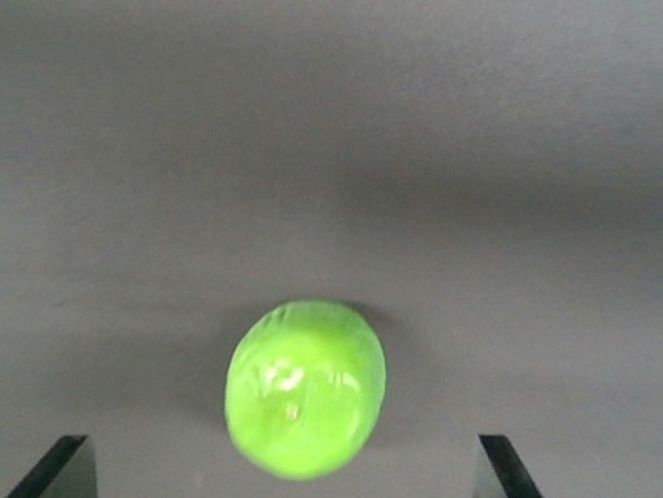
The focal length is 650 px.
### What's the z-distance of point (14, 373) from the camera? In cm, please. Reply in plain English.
The depth of point (14, 373) is 33.3cm.

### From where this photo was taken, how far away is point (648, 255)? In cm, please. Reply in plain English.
The photo places point (648, 255) at a depth of 32.8cm.

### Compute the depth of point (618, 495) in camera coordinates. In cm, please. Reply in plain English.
Relative to the camera, point (618, 495) sits at a depth of 34.5cm.

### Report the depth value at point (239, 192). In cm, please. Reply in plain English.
Seen from the camera, point (239, 192) lies at a depth of 32.2cm.

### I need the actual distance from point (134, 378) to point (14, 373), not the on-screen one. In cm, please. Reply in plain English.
The Euclidean distance from point (134, 378) to point (14, 373) measures 6.3cm.

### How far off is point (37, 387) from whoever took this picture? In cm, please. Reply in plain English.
Point (37, 387) appears at a camera distance of 33.4cm.

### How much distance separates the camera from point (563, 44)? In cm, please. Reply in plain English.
The distance from the camera to point (563, 44) comes out to 31.4cm.

